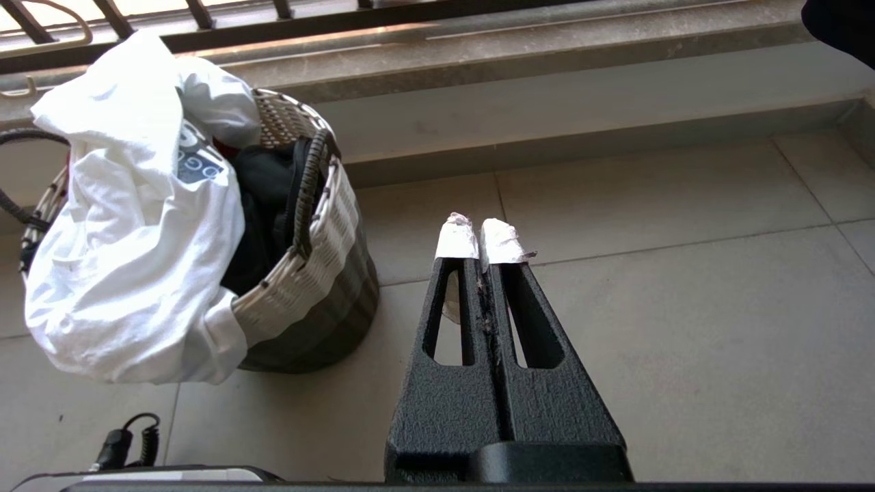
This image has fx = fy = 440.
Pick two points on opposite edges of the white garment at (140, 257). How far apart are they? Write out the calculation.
Real size ≈ 34.6 cm
Edge pixels: (136, 381), (148, 34)
Apparent size = √((148 − 136)² + (381 − 34)²) = 347 px
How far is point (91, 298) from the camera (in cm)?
39.3
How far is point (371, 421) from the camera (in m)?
0.67
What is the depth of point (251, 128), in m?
0.57
